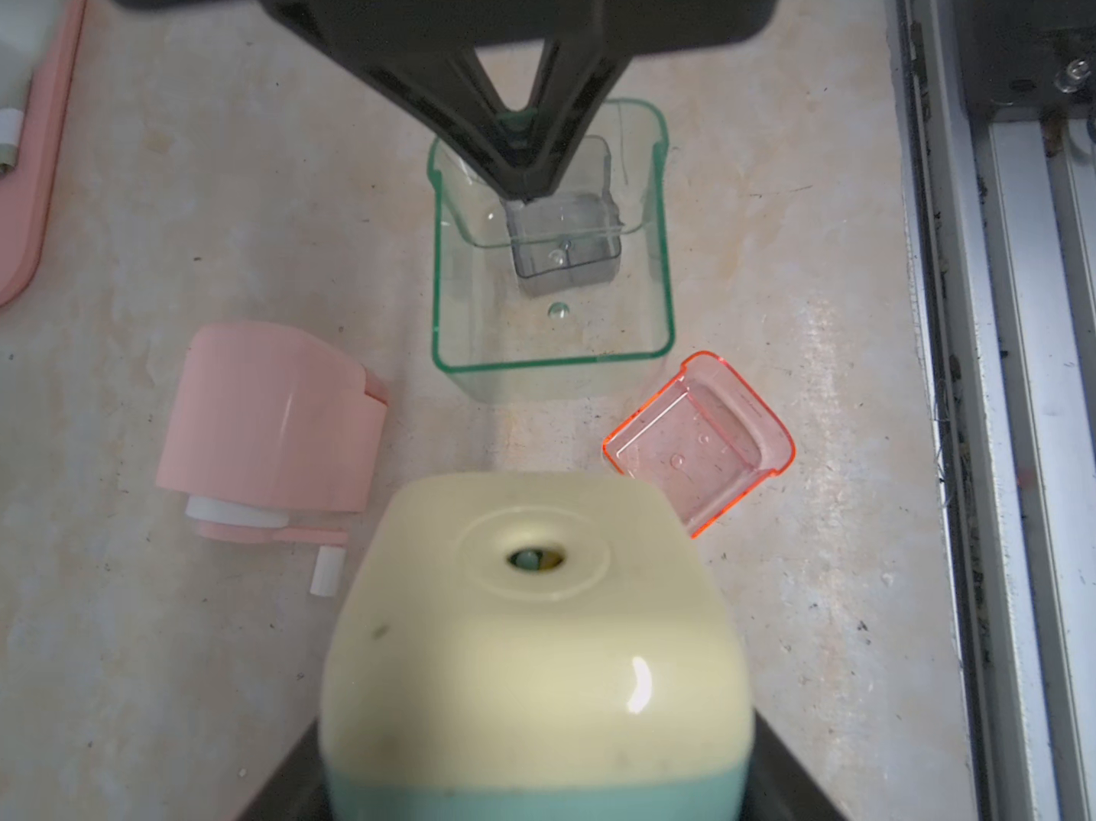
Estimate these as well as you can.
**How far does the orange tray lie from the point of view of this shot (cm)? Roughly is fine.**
23

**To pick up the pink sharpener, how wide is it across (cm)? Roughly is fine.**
8

